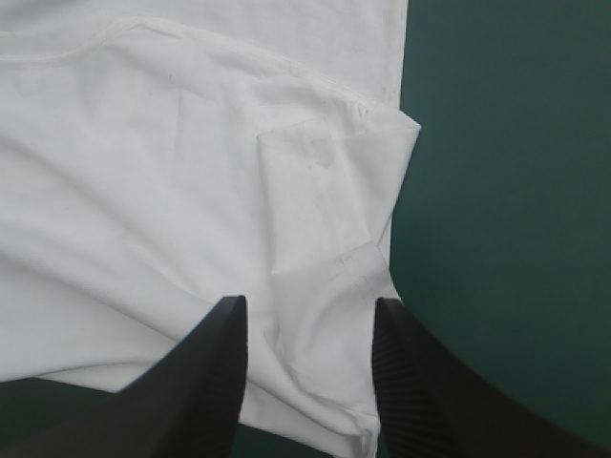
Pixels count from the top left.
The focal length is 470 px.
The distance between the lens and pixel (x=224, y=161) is 32 cm.
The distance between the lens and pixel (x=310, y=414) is 27 cm.
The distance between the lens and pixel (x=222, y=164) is 32 cm.
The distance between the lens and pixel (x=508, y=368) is 28 cm.
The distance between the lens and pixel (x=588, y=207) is 28 cm.
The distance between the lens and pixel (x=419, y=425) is 8 cm.
